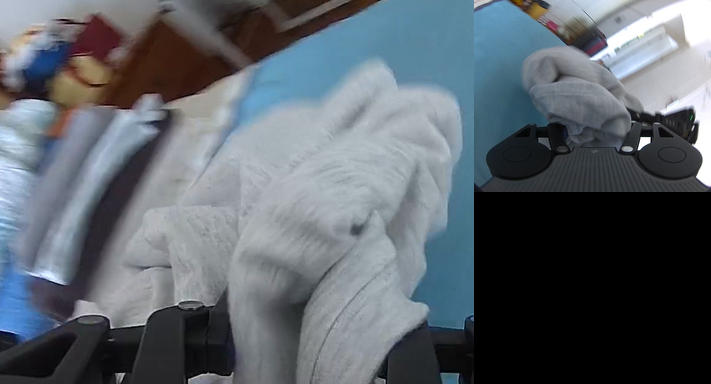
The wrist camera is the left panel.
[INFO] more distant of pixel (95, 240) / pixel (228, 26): pixel (228, 26)
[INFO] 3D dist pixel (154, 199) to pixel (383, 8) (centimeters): 42.8
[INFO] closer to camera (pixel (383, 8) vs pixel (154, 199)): pixel (383, 8)
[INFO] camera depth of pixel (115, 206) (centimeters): 65.5
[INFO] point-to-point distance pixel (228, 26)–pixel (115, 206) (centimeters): 154.7
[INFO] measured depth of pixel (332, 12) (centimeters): 162.7
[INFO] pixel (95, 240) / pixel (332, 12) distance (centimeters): 137.0
